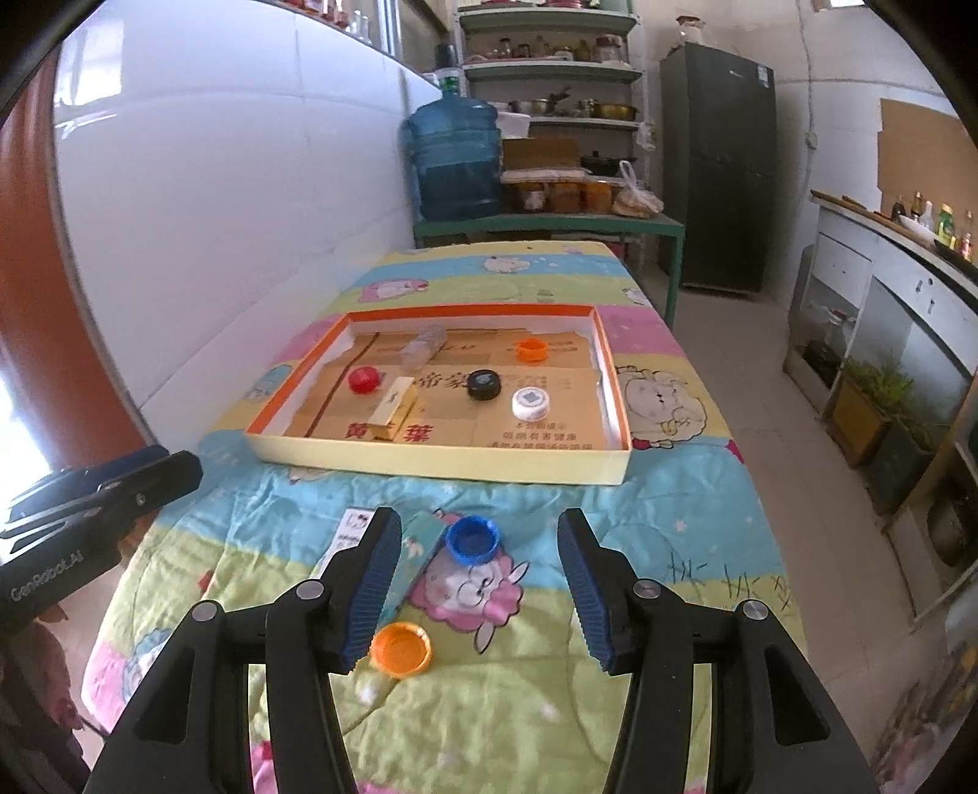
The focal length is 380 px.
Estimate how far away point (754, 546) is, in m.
0.190
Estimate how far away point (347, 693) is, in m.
0.150
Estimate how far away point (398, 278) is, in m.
0.632
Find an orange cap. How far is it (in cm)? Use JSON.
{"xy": [402, 646], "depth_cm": 17.0}
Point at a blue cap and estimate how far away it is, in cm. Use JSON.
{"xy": [474, 535], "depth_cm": 22.5}
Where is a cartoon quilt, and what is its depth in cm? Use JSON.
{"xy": [511, 706], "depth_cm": 14.4}
